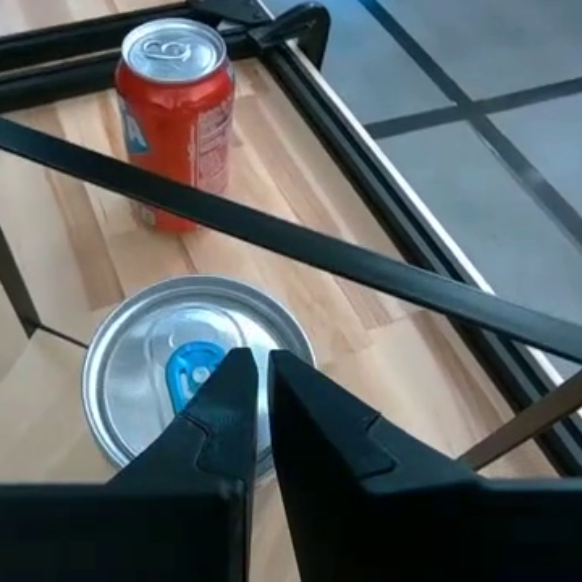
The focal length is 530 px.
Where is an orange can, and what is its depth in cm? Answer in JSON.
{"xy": [177, 78], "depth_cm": 26.8}
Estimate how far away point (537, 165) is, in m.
1.630
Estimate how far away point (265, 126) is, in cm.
42.7
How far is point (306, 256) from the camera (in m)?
0.135
